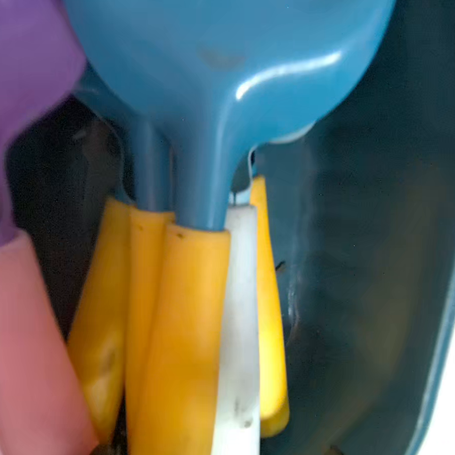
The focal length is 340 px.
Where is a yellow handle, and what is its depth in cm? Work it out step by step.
Position in the image: (177, 408)
Edge pixels: (140, 401), (215, 410)
Size in the image = sqrt((215 - 140)**2 + (410 - 401)**2) = 76 px
Physical size ~ 1.9 cm
Distance = focal length * physical size / size in the image = 340 * 1.9 / 76 = 8.5 cm
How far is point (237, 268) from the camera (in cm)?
10.0
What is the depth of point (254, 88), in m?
0.066
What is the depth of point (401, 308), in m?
0.108
